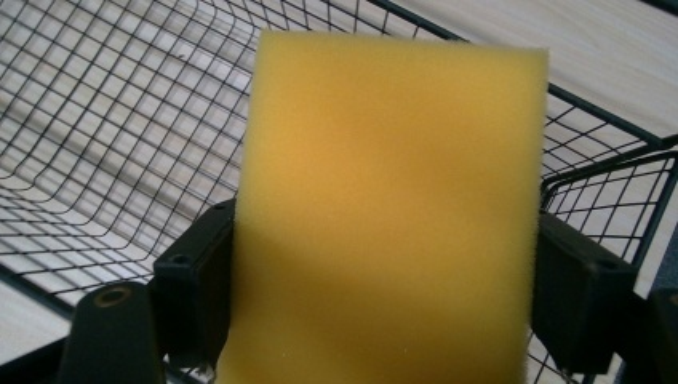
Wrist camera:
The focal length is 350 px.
further back: the basket near <120, 120> or the sponge near <390, 208>:
basket
distance from camera to the spot at pixel <360, 103> (centimetres):
7.7
depth to the spot at pixel <327, 151> (centimetres):
7.7
the spot at pixel <450, 84>–the basket near <120, 120> distance (centimetres):
19.6
depth order the spot at pixel <325, 24> vs the spot at pixel <379, 95> - farther:
spot at pixel <325, 24>
